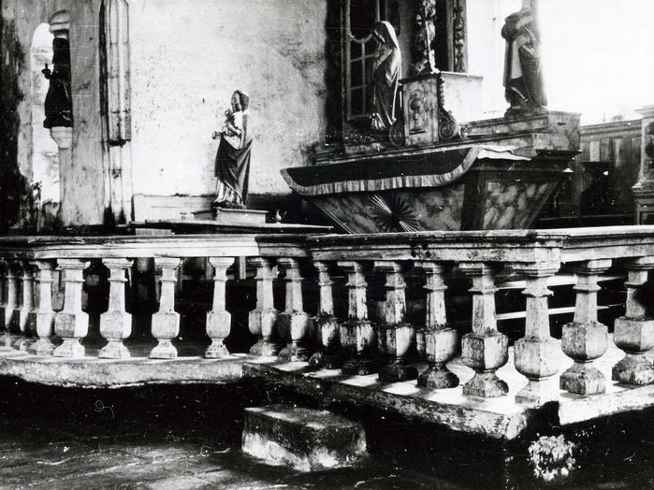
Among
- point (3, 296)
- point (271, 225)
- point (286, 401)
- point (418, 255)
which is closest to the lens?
point (418, 255)

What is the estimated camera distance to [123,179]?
423 inches

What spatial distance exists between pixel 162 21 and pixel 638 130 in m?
6.73

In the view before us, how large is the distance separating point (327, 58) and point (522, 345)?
969cm

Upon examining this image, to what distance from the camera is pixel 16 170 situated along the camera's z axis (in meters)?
13.4

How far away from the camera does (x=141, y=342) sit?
656 centimetres

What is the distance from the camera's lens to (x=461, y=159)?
7132 millimetres

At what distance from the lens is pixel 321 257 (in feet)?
16.3

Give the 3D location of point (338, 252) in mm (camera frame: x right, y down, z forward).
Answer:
(65, 41, 4820)

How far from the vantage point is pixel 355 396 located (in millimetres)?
4464

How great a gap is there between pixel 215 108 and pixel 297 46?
5.97ft

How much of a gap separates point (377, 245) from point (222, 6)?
8.03 m

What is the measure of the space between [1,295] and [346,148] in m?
6.43

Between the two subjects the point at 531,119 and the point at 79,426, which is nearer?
the point at 79,426

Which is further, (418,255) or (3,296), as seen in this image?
(3,296)

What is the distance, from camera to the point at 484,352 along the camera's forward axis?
385 cm

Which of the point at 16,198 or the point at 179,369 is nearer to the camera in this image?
the point at 179,369

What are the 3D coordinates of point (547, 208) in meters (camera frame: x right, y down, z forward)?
(2.59, -0.43, 9.76)

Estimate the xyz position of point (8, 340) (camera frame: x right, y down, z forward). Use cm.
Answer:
(-240, 72, 629)

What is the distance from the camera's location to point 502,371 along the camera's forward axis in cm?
481

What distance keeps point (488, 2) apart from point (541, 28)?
297cm

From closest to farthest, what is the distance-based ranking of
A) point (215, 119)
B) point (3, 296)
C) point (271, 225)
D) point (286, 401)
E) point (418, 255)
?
point (418, 255)
point (286, 401)
point (3, 296)
point (271, 225)
point (215, 119)

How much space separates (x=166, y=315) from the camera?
5.48m
